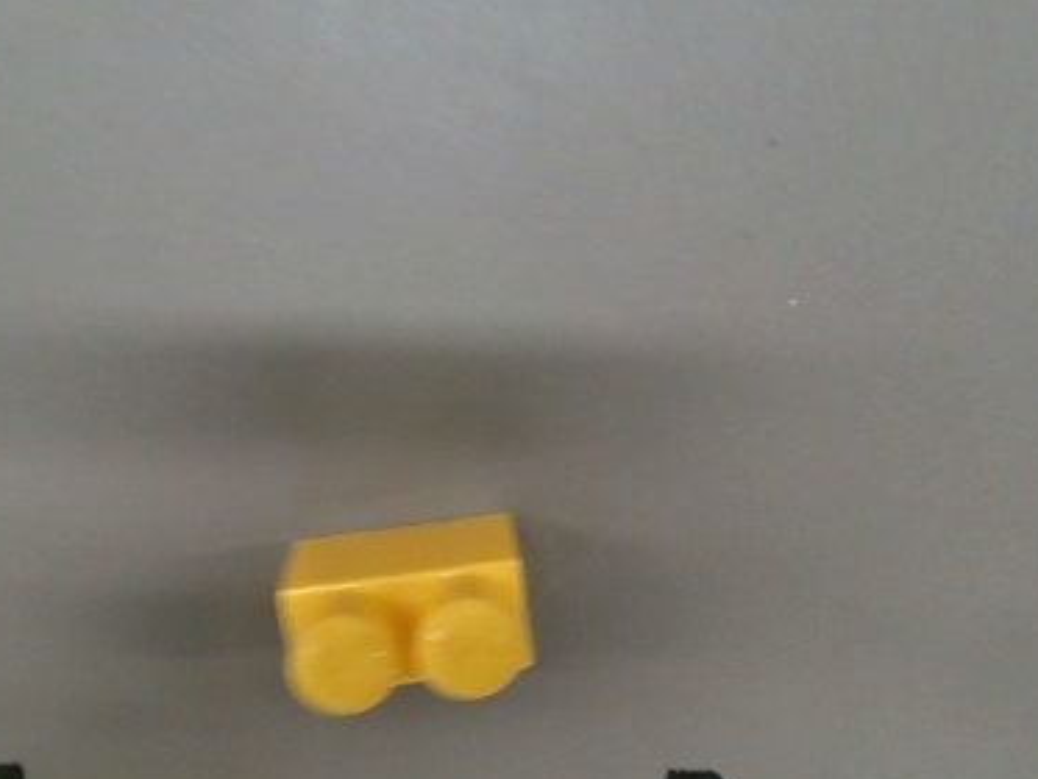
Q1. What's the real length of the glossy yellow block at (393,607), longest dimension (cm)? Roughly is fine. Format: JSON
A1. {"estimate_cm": 6}

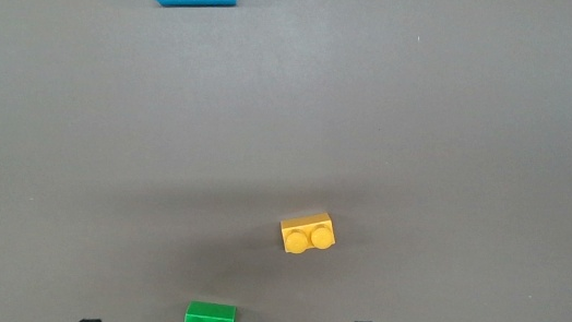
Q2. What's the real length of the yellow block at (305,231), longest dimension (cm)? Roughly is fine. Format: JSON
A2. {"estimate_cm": 6}

